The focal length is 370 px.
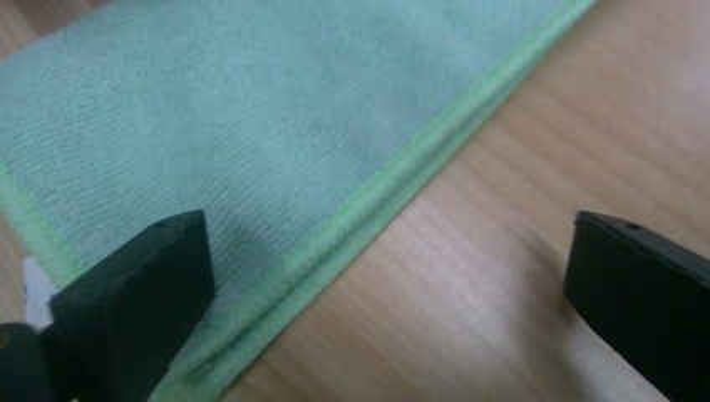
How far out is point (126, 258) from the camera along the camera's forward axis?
62 millimetres

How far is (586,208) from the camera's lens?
105 millimetres

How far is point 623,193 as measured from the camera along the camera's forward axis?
106 millimetres

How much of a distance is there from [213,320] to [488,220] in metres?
0.08

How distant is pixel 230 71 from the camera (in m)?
0.13

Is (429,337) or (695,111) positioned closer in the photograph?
(429,337)

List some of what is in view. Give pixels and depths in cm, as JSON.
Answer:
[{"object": "small white tag", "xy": [36, 293], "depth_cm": 9.2}]

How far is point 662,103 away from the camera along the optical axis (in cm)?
11.7

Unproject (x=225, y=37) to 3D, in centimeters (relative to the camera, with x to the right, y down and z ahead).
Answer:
(-4.7, -5.9, 13.1)

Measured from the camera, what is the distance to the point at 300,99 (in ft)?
0.40

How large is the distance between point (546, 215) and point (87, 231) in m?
0.13

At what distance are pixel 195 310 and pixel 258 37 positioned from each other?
0.321 ft

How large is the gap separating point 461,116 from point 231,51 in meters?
0.08

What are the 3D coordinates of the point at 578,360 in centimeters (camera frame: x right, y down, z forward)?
(5.7, 4.1, 9.1)

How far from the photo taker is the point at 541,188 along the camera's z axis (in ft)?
0.35

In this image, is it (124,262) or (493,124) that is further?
(493,124)

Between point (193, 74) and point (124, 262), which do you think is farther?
point (193, 74)

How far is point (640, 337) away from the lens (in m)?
0.07
